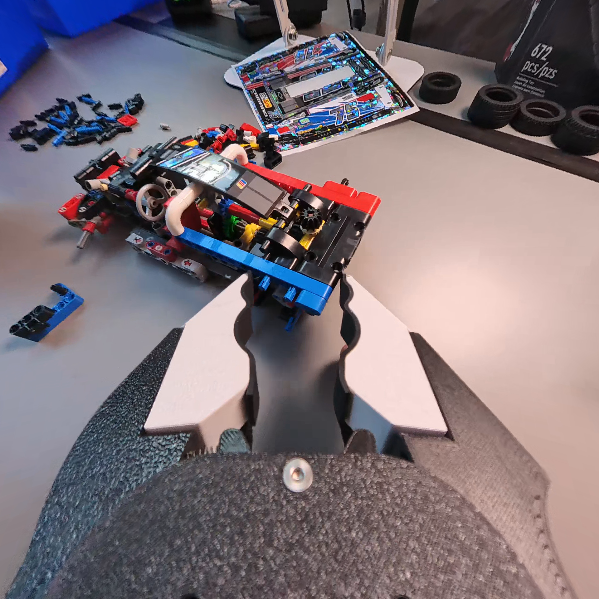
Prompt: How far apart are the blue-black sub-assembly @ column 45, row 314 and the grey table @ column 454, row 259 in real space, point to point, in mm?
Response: 293 millimeters

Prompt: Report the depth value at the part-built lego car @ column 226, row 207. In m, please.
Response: 0.162 meters

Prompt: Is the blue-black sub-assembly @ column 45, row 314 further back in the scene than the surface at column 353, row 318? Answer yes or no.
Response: Yes

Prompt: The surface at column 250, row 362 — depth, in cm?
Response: 7.9 centimeters

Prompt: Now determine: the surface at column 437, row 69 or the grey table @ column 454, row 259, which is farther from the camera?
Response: The surface at column 437, row 69

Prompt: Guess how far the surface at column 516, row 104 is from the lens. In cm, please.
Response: 24.6 centimeters

